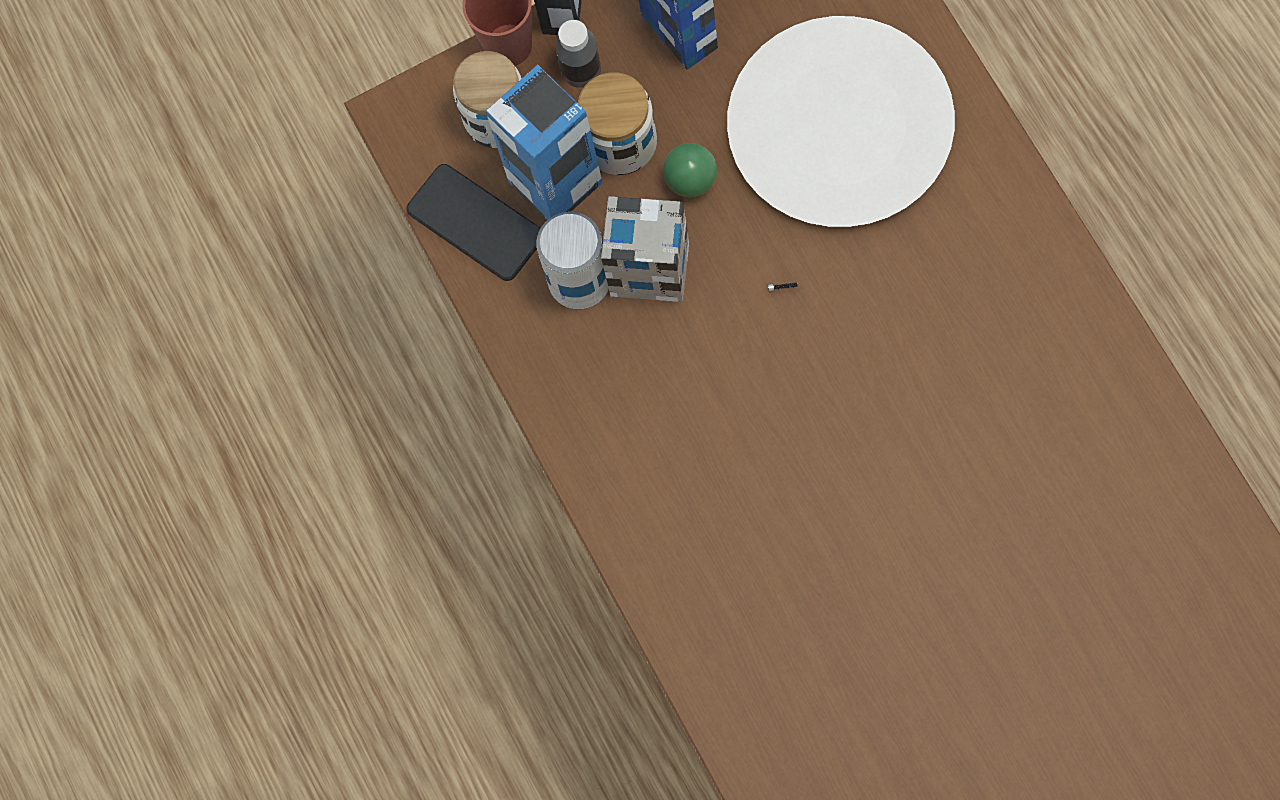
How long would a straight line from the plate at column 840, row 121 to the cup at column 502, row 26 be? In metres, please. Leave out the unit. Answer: 0.38
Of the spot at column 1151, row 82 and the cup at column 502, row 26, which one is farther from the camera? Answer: spot at column 1151, row 82
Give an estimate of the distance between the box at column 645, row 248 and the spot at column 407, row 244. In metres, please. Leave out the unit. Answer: 0.87
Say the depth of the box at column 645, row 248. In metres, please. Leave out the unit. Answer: 2.69
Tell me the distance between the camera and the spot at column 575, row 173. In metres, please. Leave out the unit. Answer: 2.76
